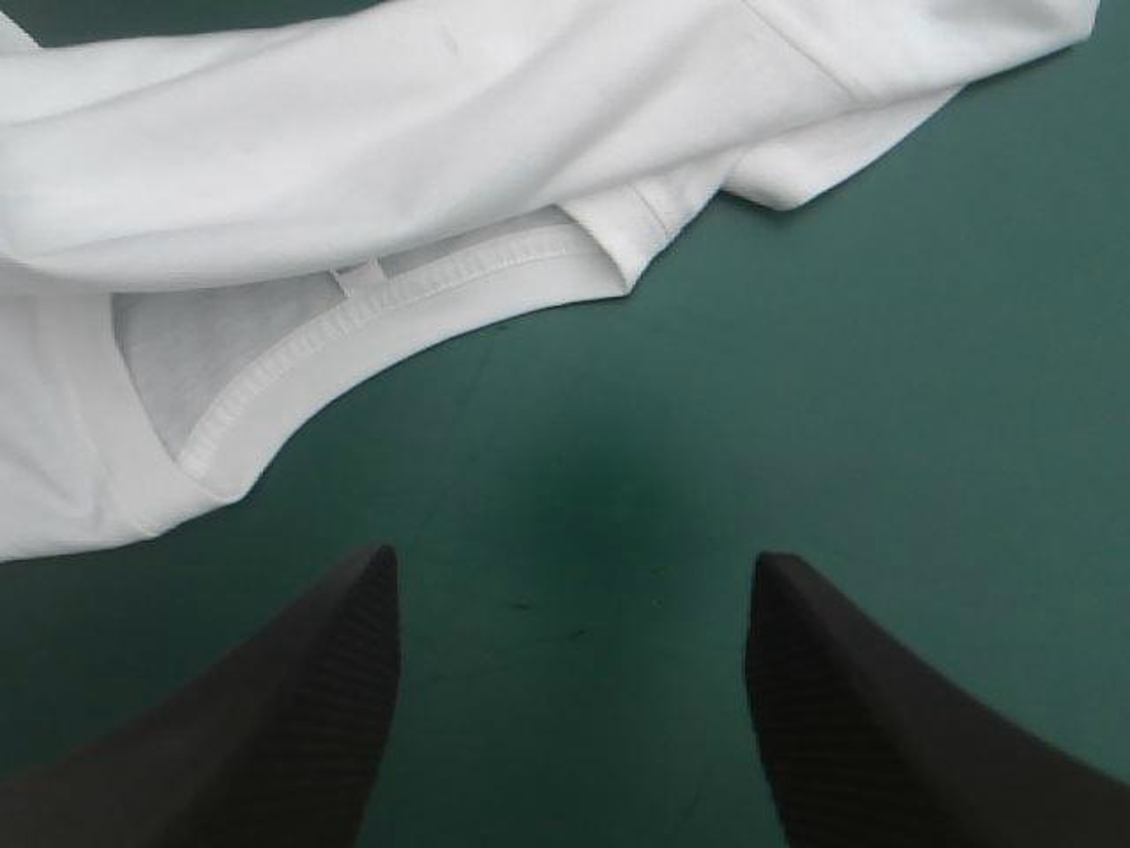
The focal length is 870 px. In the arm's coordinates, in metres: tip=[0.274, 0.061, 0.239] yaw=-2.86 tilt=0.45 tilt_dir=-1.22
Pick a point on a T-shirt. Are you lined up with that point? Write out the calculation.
T-shirt: pixel (249, 219)
Going straight down, the gripper lands at: (580, 528)
Gap right in the image ≈ -0.099 m
Gap up in the image ≈ 0.090 m
Image right, in the arm's axes = (cos(yaw), sin(yaw)) = (cos(-2.86), sin(-2.86)) = (-0.961, -0.278)
Image up, in the arm's axes = (-sin(yaw), cos(yaw)) = (0.278, -0.961)
Move = gap right × image right + gap up × image up = -0.099 × (-0.961, -0.278) + 0.090 × (0.278, -0.961) = (0.120, -0.059) m
Target = tip + move = (0.274, 0.061) + (0.120, -0.059) = (0.394, 0.002) m
Distance to move = √(0.120² + (-0.059)²) = 0.134 m
Lined up (within 0.02 m)? 0.134 ≥ 0.02, so no
